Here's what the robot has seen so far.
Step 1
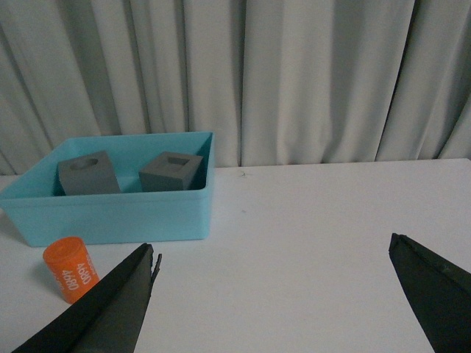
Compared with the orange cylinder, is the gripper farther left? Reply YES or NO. NO.
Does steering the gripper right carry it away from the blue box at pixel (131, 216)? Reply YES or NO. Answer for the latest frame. YES.
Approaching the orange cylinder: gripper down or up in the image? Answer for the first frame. Down.
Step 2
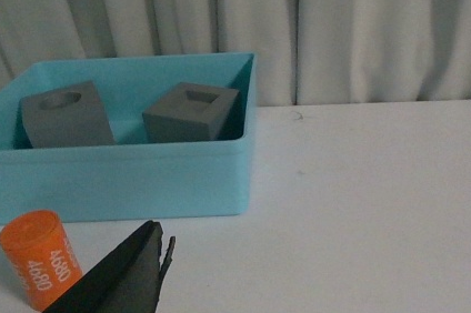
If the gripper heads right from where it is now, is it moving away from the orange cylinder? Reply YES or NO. YES.
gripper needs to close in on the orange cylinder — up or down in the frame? Down.
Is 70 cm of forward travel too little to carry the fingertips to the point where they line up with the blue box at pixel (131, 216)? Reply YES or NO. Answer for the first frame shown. NO.
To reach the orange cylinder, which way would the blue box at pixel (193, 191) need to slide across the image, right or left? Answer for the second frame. Left.
